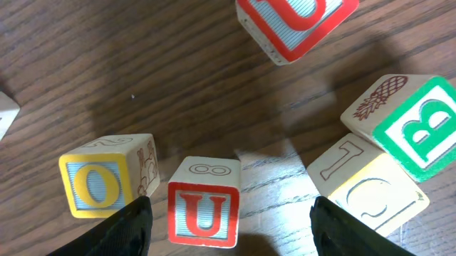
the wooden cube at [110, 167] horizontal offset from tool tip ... 1.9 inches left
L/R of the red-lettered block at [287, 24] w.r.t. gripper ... right
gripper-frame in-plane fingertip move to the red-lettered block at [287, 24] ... 0.8 inches right / 2.7 inches up
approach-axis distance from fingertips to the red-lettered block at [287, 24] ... 0.6 inches
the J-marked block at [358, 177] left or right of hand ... right
